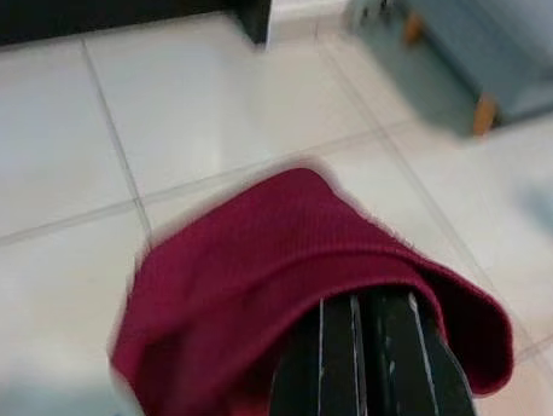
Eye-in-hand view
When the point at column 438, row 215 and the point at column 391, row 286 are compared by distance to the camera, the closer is the point at column 391, row 286.
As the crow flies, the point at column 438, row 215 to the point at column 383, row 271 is 0.933 m.
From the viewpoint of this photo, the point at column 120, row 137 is 0.966 m away.
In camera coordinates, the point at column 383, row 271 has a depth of 0.084 m.
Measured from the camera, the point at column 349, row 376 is 0.070 m away.
